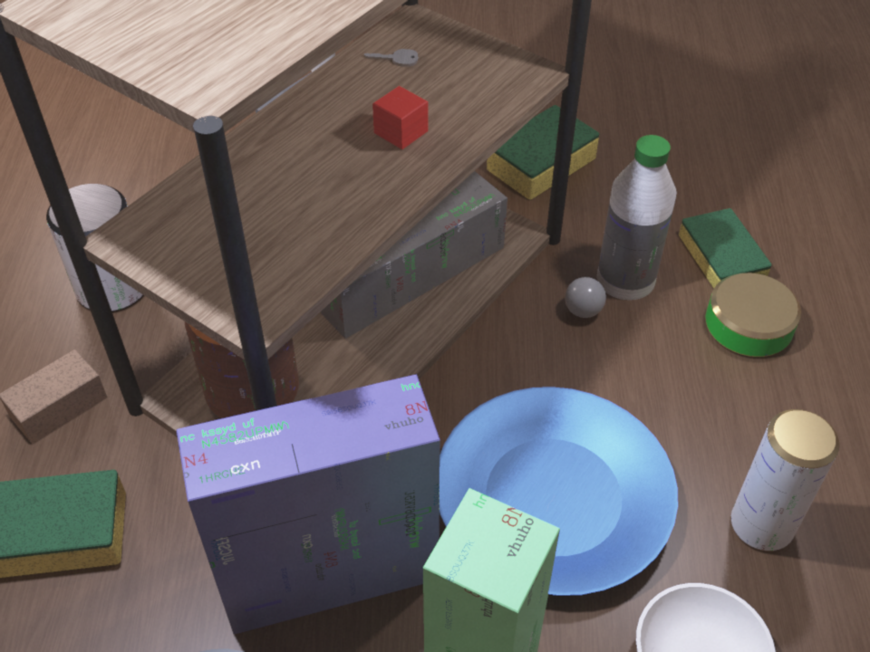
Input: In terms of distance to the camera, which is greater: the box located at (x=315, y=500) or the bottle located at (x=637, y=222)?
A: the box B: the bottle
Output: B
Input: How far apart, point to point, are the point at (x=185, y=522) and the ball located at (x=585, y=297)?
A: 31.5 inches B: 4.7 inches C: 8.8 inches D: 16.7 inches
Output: D
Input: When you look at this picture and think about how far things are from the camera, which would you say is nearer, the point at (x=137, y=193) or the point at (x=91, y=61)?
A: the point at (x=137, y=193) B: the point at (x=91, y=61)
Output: B
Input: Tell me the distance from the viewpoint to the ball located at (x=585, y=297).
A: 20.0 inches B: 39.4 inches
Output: B
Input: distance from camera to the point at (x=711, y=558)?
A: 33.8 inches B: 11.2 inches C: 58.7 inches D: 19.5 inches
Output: A
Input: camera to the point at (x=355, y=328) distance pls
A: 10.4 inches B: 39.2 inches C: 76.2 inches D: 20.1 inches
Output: B
